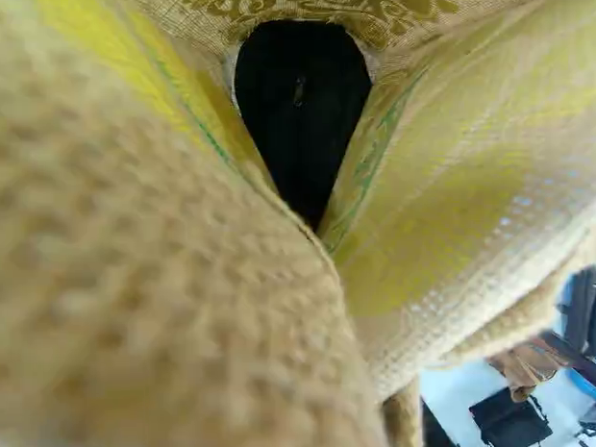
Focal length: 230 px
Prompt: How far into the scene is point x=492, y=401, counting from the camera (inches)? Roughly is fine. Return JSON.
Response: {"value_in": 48}

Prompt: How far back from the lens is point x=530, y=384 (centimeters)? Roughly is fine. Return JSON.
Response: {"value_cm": 94}

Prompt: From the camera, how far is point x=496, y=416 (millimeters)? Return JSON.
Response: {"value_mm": 1166}

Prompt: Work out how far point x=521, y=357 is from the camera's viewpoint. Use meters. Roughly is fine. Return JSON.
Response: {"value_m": 1.05}

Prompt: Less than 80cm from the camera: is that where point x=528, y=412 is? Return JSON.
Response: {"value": false}

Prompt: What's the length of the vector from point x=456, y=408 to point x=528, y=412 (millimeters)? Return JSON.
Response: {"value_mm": 369}

